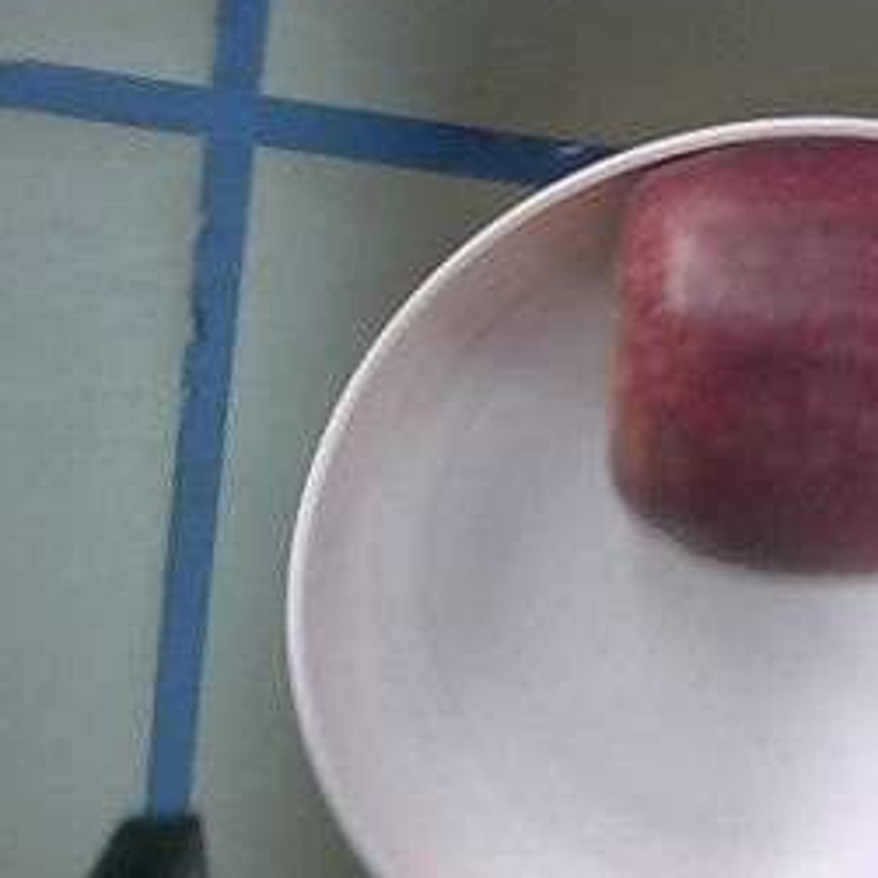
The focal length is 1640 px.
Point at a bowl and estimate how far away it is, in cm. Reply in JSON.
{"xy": [732, 816], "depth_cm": 36.4}
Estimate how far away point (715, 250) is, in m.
0.259
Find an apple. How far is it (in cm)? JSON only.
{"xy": [816, 327], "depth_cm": 25.3}
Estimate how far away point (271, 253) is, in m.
0.327
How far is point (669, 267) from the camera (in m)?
0.260
